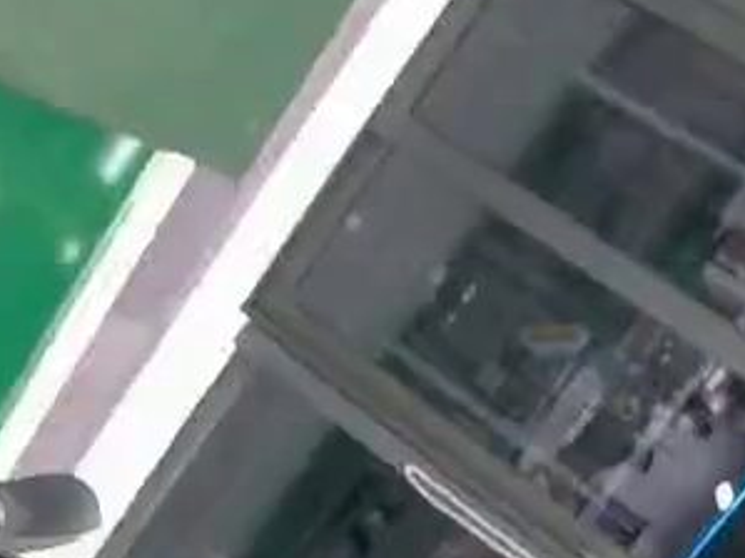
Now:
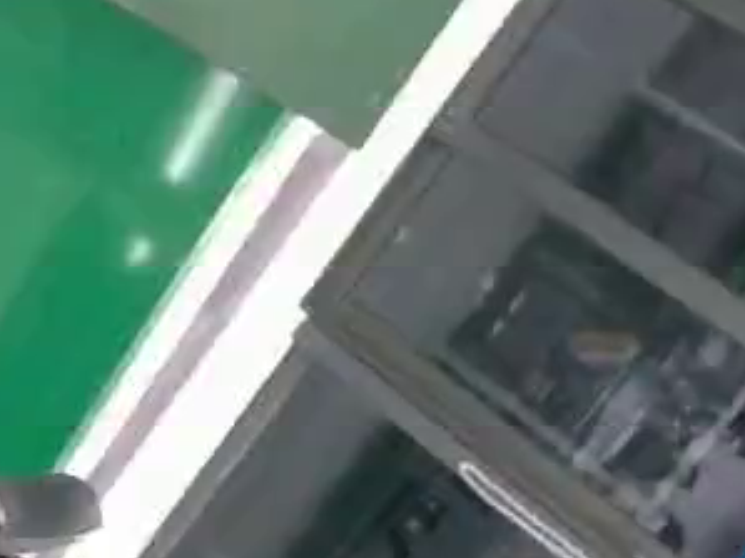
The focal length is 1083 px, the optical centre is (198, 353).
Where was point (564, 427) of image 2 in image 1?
[517, 418]
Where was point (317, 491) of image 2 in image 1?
[268, 492]
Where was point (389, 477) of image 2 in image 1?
[346, 472]
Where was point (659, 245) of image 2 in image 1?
[601, 235]
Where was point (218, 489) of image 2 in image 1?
[168, 492]
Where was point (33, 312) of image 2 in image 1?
out of view
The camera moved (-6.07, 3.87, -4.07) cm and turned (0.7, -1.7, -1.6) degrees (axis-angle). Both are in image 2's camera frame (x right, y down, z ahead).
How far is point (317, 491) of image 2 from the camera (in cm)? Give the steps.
Match in image 1: (268, 492)
Lens distortion: small
Corrected for the turn = (268, 492) rotated by (-0.7, 1.7, 1.6) degrees = (296, 508)
Shift in x = 296 − 317 = -21 px
Pixels from centre = 296 − 198 = 98 px
Depth = (focal length × move right − pixels from centre × move ahead) ÷ shift = (1083 × (-6.07) − 98 × (-4.07)) ÷ (-21) = (-6573.81 − (-398.86)) ÷ (-21) = -6174.95 ÷ (-21) = 294.0 cm
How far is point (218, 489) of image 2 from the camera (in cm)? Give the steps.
Match in image 1: (168, 492)
Lens distortion: small
Corrected for the turn = (168, 492) rotated by (-0.7, 1.7, 1.6) degrees = (196, 505)
Shift in x = 196 − 218 = -22 px
Pixels from centre = 196 − 198 = -2 px
Depth = (focal length × move right − pixels from centre × move ahead) ÷ shift = (1083 × (-6.07) − (-2) × (-4.07)) ÷ (-22) = (-6573.81 − 8.14) ÷ (-22) = -6581.95 ÷ (-22) = 299.2 cm
